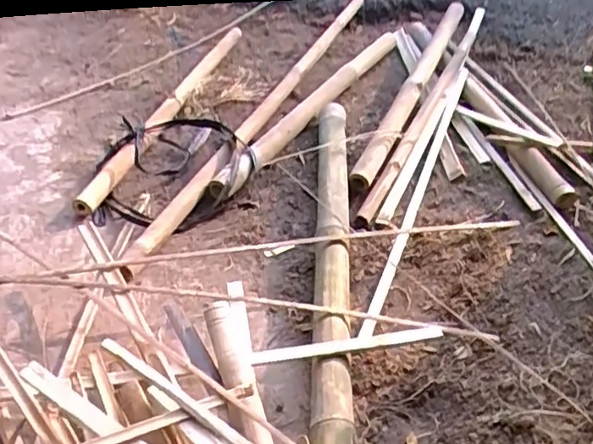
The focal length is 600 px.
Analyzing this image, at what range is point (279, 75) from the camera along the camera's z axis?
1.80m

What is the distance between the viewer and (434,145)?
4.763 ft

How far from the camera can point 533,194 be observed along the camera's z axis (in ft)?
4.28

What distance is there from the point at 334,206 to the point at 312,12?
104.6 centimetres

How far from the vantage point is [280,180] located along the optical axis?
4.516 ft

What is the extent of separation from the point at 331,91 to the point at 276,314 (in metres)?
0.82

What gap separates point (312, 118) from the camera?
1560 mm

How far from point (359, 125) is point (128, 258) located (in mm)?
728

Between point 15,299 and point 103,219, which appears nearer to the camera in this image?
point 15,299

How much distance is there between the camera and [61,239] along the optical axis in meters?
1.20

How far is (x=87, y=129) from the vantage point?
1.62 metres

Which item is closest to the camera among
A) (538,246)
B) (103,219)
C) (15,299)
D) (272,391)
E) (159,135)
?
(272,391)

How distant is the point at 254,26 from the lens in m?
1.99

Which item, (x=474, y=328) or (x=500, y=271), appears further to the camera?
(x=500, y=271)

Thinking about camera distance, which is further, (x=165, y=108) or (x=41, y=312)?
(x=165, y=108)

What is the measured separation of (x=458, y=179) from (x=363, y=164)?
0.732 ft

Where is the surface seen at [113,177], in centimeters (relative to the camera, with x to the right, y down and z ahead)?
(-41.0, -10.0, 135.2)

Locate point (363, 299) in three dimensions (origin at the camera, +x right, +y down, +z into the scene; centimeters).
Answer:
(12.2, 14.1, 109.4)

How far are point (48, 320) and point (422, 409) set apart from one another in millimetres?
617

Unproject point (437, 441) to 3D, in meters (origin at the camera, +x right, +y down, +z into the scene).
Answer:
(0.202, 0.314, 0.864)

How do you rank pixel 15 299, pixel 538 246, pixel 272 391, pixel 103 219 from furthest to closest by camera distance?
pixel 103 219 > pixel 538 246 > pixel 15 299 > pixel 272 391

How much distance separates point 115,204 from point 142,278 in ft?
0.85

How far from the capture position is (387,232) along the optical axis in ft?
3.92
